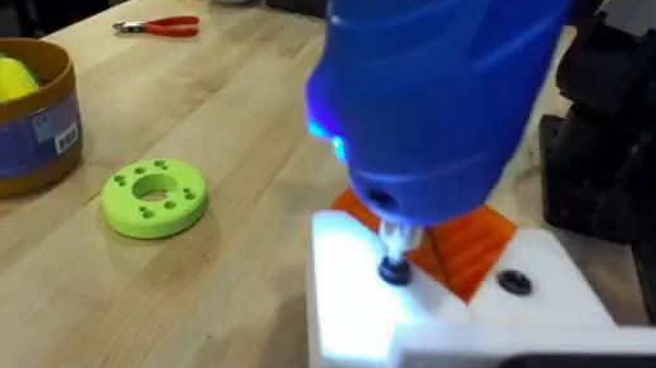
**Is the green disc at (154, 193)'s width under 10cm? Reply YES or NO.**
YES

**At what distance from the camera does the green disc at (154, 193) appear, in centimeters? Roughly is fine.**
42cm from the camera.

